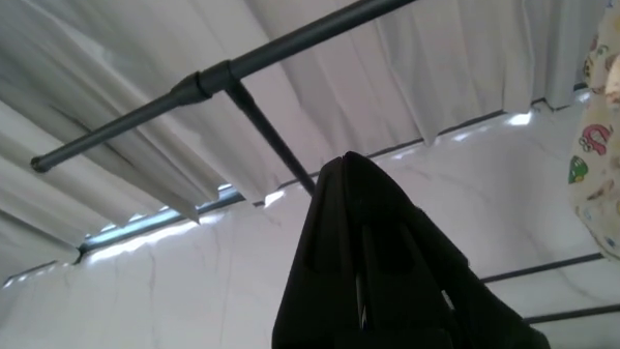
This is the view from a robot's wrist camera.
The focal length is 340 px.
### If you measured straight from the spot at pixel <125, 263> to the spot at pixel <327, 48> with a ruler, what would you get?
172.0 cm.

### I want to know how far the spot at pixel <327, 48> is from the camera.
127.2 cm.

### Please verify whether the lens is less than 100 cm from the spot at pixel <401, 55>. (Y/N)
N.

